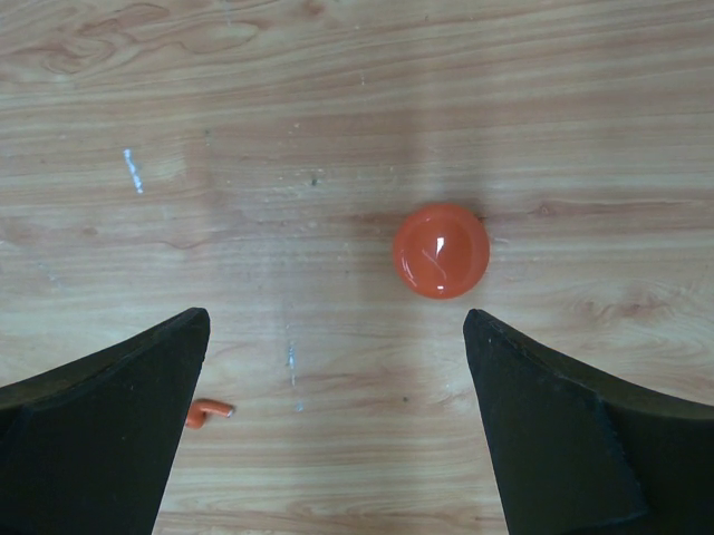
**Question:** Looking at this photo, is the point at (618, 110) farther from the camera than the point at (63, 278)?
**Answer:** no

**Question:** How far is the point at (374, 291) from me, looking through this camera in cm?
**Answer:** 25 cm

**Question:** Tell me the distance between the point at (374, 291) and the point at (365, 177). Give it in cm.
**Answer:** 6 cm

